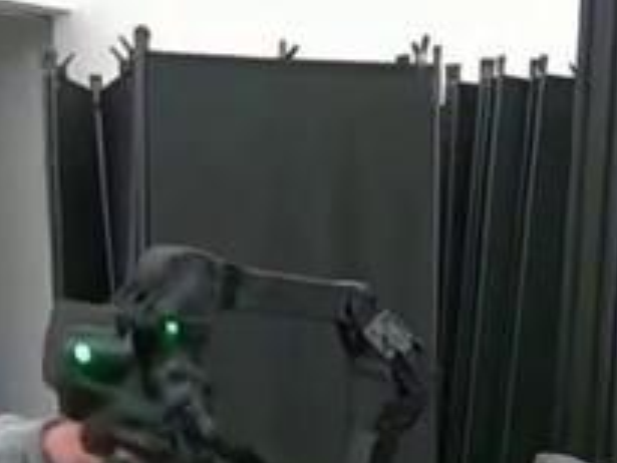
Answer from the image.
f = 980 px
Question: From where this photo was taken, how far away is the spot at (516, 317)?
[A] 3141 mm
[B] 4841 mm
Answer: A

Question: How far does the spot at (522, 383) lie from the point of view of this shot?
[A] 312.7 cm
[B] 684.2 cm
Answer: A

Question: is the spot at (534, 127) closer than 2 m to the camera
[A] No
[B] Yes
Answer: A

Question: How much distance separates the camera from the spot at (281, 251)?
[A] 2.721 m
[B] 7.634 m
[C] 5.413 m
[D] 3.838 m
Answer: A

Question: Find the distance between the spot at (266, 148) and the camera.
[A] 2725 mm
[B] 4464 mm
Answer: A

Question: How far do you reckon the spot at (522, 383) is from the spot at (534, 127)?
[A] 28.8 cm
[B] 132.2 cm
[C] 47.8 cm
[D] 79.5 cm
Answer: D

